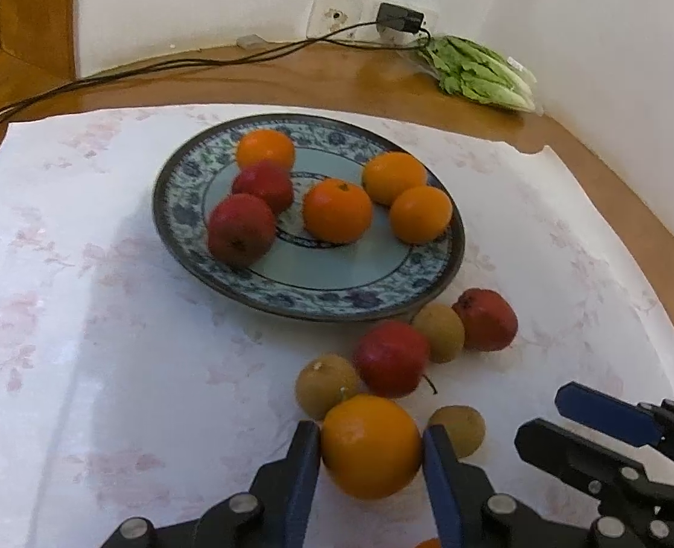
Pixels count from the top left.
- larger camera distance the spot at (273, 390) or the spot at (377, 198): spot at (377, 198)
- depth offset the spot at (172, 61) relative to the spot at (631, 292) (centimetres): 9
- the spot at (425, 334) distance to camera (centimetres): 16
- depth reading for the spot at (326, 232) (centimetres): 18
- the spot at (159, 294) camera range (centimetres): 16
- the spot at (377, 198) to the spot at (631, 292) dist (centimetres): 25
